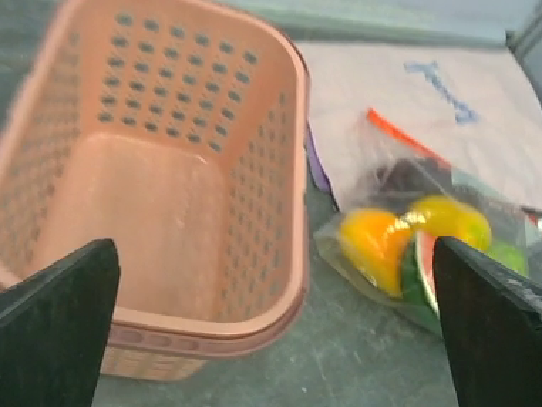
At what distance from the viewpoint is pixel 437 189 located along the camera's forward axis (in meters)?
0.585

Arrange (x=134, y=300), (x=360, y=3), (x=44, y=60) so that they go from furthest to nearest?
(x=360, y=3), (x=134, y=300), (x=44, y=60)

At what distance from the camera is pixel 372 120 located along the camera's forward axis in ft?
2.239

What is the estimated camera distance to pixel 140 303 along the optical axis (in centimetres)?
47.7

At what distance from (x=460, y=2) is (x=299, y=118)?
612 millimetres

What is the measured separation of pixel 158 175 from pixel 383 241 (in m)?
0.228

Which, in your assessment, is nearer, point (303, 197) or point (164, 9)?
point (303, 197)

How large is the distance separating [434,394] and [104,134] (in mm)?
407

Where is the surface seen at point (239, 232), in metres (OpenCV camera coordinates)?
(-0.027, 0.025, 0.494)

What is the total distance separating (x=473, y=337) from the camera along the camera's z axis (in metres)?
0.118

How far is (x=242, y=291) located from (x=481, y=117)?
0.499 metres

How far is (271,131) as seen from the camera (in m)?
0.480

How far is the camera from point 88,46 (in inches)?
17.85

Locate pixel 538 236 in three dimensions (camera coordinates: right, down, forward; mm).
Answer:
(311, 39, 639)

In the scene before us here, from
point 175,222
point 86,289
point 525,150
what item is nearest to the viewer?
point 86,289

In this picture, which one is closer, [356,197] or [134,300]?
[134,300]

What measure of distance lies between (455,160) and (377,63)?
168mm

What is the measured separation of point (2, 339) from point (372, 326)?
0.492 m

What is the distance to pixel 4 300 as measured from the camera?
0.335ft

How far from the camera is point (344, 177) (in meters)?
0.638

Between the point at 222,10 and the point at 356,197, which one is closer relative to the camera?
the point at 222,10

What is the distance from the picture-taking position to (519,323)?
0.095 meters

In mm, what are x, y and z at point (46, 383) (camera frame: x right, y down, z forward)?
(-42, 33, 105)
